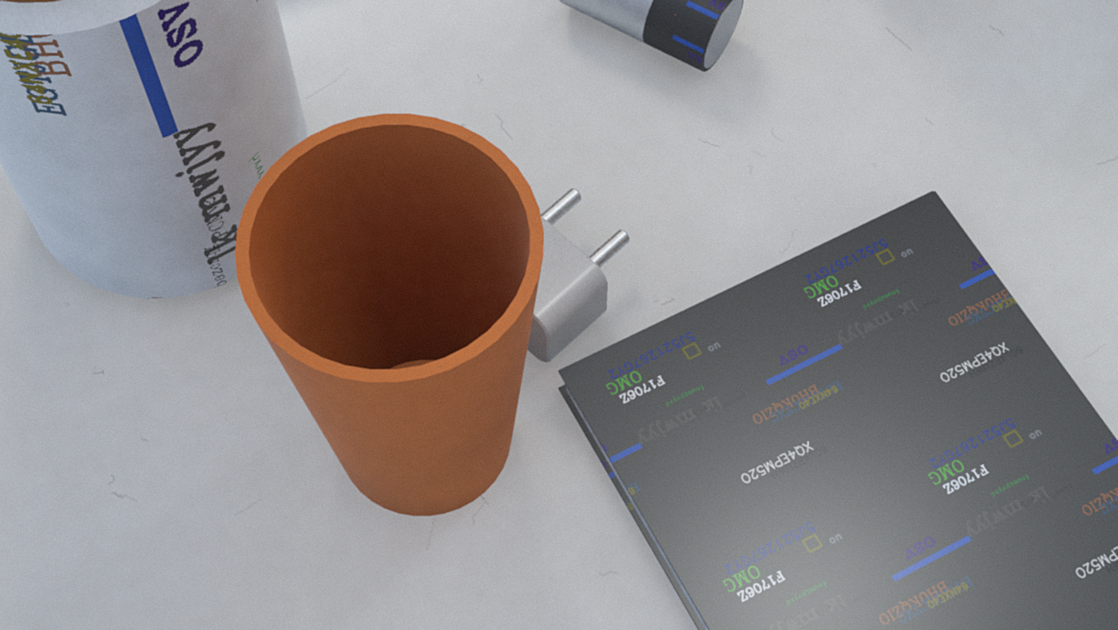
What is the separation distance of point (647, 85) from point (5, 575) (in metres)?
0.23

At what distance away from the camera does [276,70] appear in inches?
17.63

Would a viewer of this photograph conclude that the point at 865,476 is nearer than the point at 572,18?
Yes

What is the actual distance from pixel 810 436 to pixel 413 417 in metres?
0.12

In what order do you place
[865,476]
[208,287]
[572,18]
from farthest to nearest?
[572,18] > [208,287] > [865,476]

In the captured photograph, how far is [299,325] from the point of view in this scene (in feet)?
1.38

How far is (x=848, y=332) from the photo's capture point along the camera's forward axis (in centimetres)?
47.4

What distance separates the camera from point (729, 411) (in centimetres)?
46.4

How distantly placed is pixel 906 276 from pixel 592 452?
0.327 feet

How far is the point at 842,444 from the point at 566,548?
0.08m

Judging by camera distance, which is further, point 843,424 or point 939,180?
point 939,180

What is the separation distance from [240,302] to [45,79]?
114mm

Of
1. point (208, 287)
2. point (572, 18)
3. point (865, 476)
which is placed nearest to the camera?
point (865, 476)

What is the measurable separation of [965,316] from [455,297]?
0.14m

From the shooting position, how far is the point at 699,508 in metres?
0.45

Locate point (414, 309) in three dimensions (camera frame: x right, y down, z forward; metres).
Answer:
(-0.038, -0.001, 0.459)

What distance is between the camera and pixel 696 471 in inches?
17.95

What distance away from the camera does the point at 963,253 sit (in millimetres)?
485

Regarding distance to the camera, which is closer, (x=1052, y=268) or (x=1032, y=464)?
(x=1032, y=464)

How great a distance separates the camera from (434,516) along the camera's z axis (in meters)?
0.46

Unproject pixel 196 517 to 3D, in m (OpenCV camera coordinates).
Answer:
(-0.096, 0.054, 0.464)

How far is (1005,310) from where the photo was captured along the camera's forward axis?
0.48m

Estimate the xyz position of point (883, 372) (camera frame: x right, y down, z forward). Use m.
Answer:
(0.087, 0.015, 0.469)
